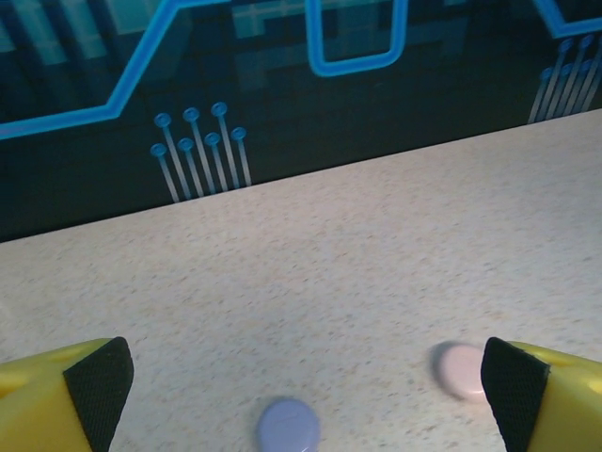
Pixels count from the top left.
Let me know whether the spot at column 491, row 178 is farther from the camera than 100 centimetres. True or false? False.
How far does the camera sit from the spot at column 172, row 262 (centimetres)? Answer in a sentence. Along the camera's viewing axis, the spot at column 172, row 262 is 45.1 centimetres out.
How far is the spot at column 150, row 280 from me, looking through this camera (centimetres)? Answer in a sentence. The camera is separated from the spot at column 150, row 280 by 43.1 centimetres.
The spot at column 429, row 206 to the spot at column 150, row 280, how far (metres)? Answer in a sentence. The segment joining the spot at column 429, row 206 and the spot at column 150, row 280 has a length of 0.366 metres.
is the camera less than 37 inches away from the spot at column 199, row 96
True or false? True.
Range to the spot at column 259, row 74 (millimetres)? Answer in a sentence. From where the picture was taken, the spot at column 259, row 74 is about 470 millimetres away.
